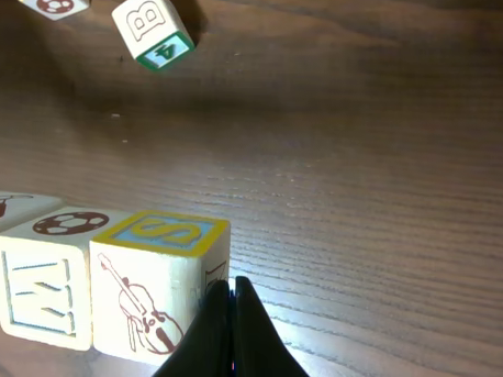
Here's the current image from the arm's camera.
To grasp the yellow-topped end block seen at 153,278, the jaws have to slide left.
